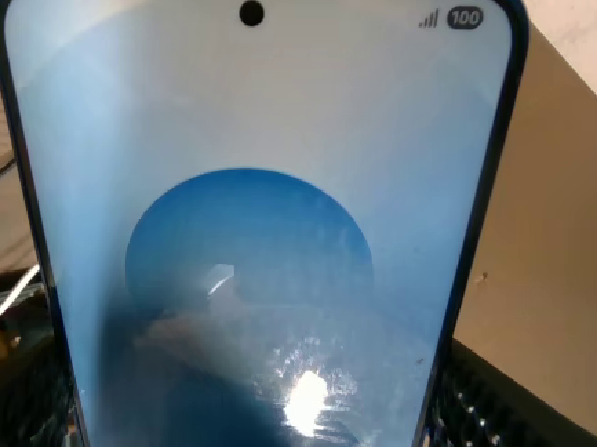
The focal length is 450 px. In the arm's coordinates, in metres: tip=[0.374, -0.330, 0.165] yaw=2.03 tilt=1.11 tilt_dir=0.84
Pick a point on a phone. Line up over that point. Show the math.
Phone: at (258, 115)
Spot straight below the gripper: (249, 362)
Error right in the image ≈ 0.026 m
Error up in the image ≈ 0.036 m
Image right, in the arm's axes = (cos(yaw), sin(yaw)) = (cos(2.03), sin(2.03)) = (-0.443, 0.896)
Image up, in the arm's axes = (-sin(yaw), cos(yaw)) = (-0.896, -0.443)
Move = error right * image right + error up * image up = 0.026 * (-0.443, 0.896) + 0.036 * (-0.896, -0.443) = (-0.044, 0.007) m
Target = tip + move = (0.374, -0.330) + (-0.044, 0.007) = (0.330, -0.323) m
Distance to move = sqrt((-0.044)^2 + 0.007^2) = 0.045 m
Lined up to begin with (within 0.02 m)? 0.045 >= 0.02, so no
